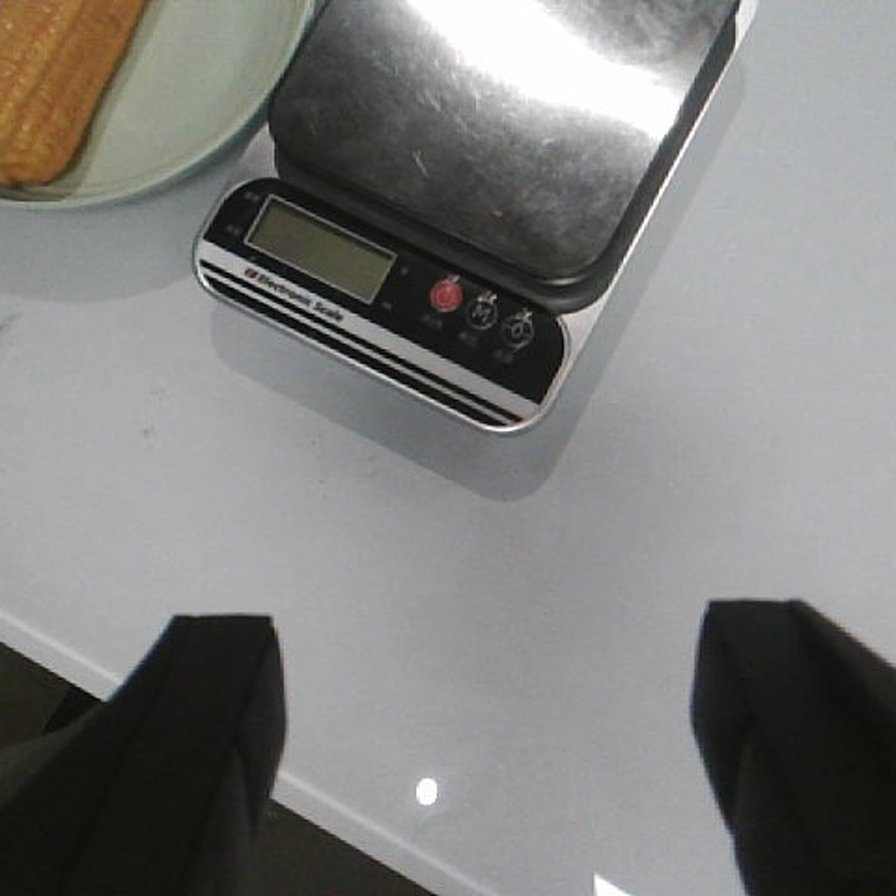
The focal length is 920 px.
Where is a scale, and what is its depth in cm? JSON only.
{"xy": [478, 154], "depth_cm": 32.7}
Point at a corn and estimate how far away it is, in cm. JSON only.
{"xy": [34, 73], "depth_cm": 33.7}
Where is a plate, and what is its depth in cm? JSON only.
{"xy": [200, 70], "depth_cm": 37.5}
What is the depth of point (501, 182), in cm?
32.4
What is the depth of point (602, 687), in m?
0.325
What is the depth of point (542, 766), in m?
0.321
